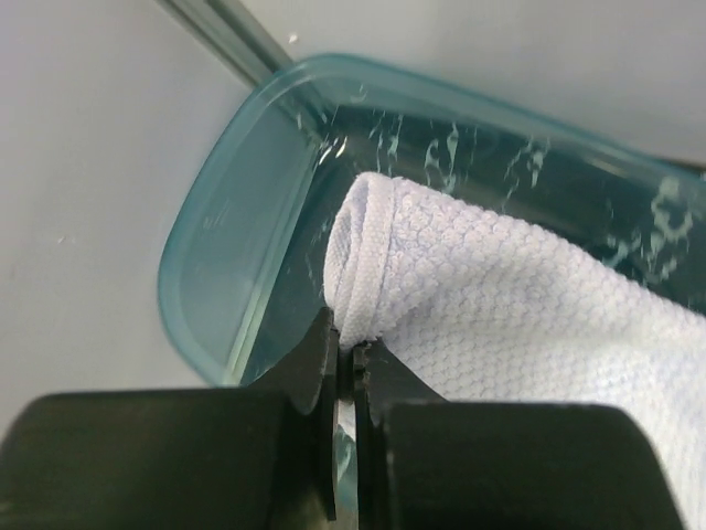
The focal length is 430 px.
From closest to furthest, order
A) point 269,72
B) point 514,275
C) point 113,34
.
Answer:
point 514,275, point 113,34, point 269,72

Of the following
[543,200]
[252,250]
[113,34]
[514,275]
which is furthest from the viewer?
[252,250]

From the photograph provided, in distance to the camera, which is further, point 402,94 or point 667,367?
point 402,94

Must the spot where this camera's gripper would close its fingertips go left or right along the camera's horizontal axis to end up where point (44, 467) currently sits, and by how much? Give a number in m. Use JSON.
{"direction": "left", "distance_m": 0.020}

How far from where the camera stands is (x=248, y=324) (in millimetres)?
383

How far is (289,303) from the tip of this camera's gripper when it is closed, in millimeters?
232

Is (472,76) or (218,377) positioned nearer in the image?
(472,76)

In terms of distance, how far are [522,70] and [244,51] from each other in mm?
196

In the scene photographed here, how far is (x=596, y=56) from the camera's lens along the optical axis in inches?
8.98

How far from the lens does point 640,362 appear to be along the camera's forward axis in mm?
143

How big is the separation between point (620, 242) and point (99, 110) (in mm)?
344

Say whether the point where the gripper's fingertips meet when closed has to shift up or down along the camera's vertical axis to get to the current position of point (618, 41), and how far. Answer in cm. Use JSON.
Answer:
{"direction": "up", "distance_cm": 13.3}

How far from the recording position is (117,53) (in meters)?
0.253

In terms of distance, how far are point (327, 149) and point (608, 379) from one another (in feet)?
0.998

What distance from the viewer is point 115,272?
0.299m

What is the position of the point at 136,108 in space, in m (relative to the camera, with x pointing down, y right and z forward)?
(-0.103, -0.140, 0.274)

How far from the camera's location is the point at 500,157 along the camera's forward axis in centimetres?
32.9

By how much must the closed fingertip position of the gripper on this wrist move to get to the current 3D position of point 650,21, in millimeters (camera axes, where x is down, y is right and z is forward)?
(-132, 136, 44)

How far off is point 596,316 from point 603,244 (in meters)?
0.186

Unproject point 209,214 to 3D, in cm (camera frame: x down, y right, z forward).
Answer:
(-4.3, -11.4, 33.7)

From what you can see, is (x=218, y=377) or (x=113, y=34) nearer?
(x=113, y=34)

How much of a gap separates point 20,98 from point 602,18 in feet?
0.954

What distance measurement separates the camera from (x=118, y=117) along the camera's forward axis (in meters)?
0.266

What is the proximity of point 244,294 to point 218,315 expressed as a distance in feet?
0.101

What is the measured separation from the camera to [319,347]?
0.106 metres

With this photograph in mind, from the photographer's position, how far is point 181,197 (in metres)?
0.329

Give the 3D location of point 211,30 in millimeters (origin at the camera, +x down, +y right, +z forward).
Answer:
(-163, -98, 290)
